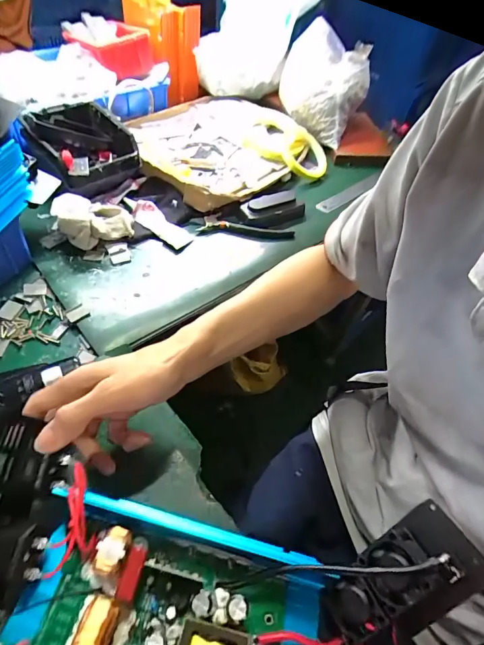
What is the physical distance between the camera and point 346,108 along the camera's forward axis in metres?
0.667

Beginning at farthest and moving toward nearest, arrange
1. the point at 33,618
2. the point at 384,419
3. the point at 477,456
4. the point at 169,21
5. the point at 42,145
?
the point at 169,21 > the point at 42,145 > the point at 384,419 > the point at 477,456 > the point at 33,618

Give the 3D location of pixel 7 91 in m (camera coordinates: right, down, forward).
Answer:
(-0.361, -0.357, 0.586)

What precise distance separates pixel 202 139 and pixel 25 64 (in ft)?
0.902

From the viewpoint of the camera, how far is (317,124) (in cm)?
67.3

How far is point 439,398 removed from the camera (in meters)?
0.334

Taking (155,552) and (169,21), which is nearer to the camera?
(155,552)

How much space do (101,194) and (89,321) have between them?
234 millimetres

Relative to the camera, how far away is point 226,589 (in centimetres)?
28.0

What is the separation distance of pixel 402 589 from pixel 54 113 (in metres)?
0.665

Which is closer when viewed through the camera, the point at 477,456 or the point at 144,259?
the point at 477,456

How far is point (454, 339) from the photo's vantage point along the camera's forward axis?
1.002 feet

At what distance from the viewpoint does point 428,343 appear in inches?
12.73

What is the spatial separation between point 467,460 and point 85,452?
32.5 centimetres

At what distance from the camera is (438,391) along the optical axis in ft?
1.089

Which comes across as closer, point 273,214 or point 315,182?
point 273,214

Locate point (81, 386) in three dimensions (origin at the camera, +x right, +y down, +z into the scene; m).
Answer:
(-0.128, 0.051, 0.303)

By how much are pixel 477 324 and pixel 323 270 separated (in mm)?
206

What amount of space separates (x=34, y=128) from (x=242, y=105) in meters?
0.373

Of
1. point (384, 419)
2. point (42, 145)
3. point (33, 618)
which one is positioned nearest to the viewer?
point (33, 618)

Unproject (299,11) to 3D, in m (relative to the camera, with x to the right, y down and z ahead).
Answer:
(0.100, -0.538, 0.658)

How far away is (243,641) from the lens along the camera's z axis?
24.5 centimetres

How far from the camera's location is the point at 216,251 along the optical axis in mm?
533
